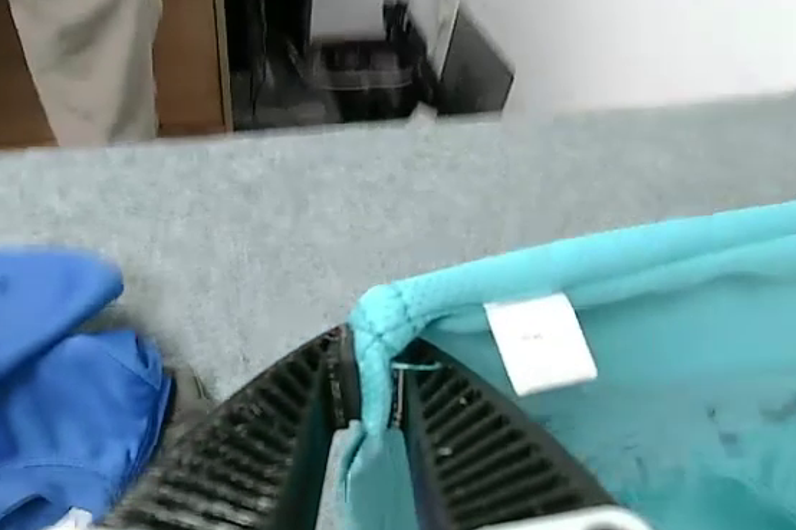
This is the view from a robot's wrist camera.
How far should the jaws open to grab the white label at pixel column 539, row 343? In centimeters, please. 1.7 cm
